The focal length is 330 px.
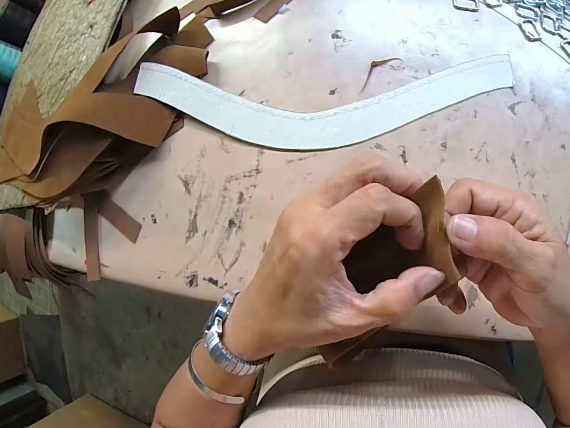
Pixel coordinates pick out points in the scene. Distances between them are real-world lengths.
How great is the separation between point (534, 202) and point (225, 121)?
0.775 ft

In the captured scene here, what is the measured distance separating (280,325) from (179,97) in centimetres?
22.6

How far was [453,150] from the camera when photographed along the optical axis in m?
0.229

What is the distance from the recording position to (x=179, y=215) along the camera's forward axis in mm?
282

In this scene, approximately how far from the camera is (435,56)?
0.238 meters

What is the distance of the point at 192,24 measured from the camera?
0.301 m

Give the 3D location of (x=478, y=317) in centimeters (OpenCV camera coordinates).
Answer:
(14.5, 7.8, 21.0)

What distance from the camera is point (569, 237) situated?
19.5 cm

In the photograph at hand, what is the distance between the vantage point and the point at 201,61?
270 mm

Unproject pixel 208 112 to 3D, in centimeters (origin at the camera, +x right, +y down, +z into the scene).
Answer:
(-7.1, -8.8, 27.5)

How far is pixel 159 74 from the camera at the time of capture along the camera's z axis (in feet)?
0.930

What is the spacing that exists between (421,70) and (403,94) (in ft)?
0.097

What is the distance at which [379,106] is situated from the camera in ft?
0.804

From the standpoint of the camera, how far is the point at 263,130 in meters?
0.266

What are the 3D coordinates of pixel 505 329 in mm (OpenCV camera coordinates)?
(171, 90, 206)
